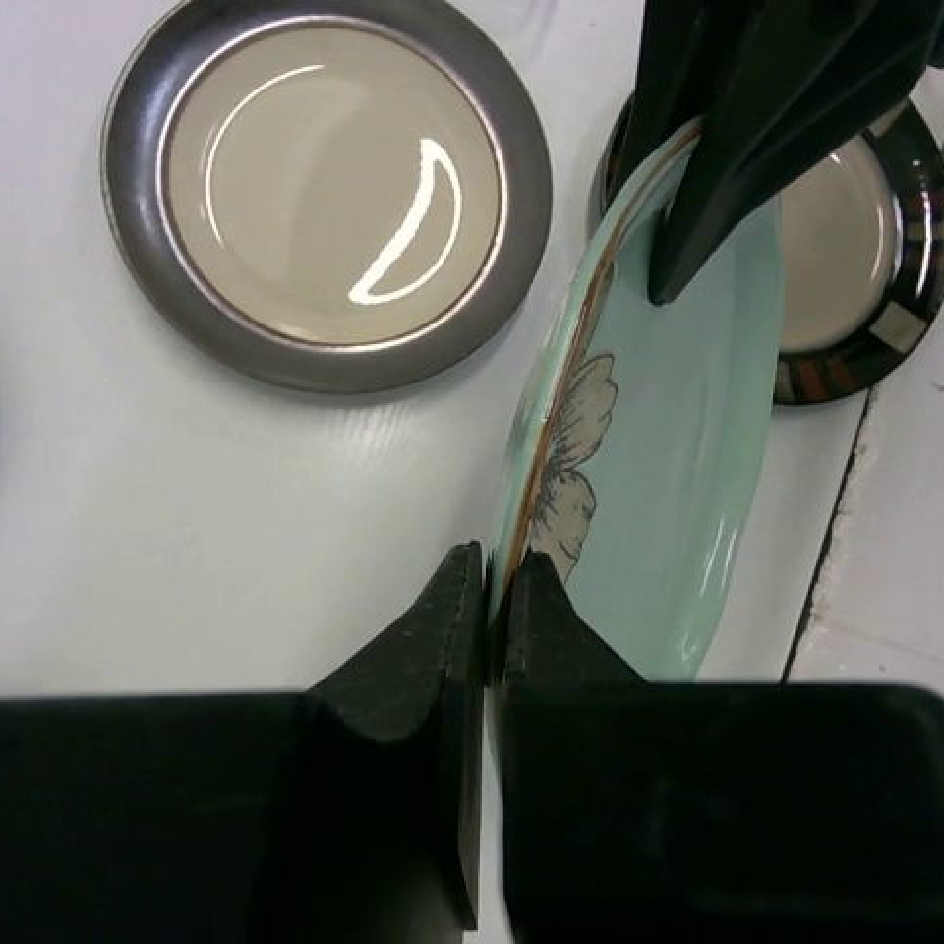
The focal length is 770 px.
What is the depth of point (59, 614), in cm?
38.0
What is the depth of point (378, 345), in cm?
39.8
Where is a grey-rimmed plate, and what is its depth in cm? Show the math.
Position in the image: (199, 34)
Edge pixels: (105, 196), (549, 196)
Size in the image = 549 − 105 = 444 px
Physical size ≈ 22.0 cm
Depth = focal length × physical size / size in the image = 770 × 22.0 / 444 = 38.2 cm
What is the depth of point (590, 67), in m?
0.45
